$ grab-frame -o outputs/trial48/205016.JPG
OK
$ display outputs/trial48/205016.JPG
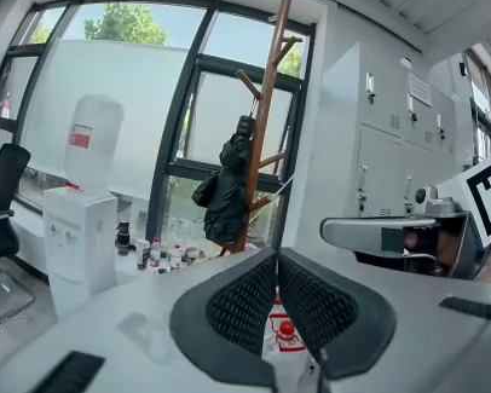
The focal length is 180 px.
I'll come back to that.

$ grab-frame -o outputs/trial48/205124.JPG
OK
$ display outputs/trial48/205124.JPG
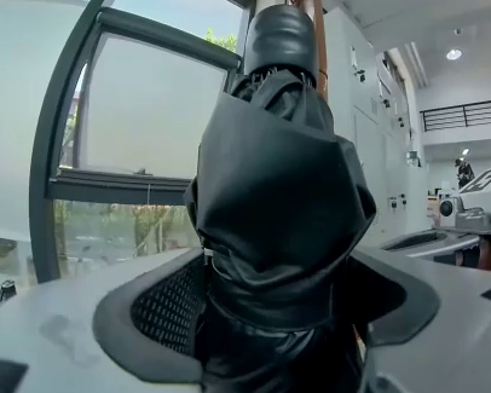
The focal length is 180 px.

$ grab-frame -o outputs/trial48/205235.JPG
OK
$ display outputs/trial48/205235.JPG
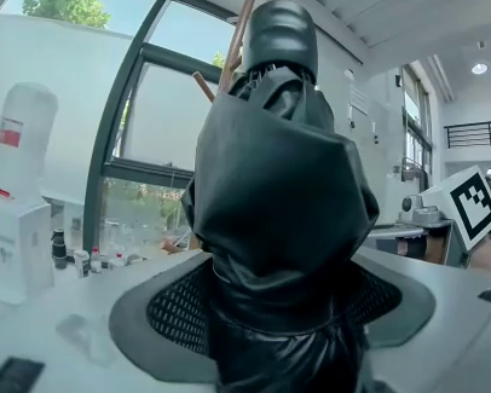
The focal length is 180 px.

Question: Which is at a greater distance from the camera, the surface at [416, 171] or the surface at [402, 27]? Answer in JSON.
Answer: {"answer": "surface at [416, 171]"}

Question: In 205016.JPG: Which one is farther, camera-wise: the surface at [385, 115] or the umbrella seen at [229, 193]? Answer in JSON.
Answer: {"answer": "surface at [385, 115]"}

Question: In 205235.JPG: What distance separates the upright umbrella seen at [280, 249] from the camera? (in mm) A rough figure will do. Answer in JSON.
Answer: {"answer_mm": 75}

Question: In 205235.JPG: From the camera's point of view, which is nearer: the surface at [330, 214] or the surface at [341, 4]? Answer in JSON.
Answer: {"answer": "surface at [330, 214]"}

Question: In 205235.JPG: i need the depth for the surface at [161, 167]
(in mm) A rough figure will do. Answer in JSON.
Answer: {"answer_mm": 1175}

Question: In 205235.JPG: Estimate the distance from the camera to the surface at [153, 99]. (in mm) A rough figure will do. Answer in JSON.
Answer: {"answer_mm": 1162}

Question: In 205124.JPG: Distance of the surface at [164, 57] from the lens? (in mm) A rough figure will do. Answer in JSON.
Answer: {"answer_mm": 824}

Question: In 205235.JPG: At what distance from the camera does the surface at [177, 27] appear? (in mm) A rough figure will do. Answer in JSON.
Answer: {"answer_mm": 1063}

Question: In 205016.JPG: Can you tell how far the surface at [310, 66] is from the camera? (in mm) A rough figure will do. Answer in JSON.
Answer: {"answer_mm": 1181}

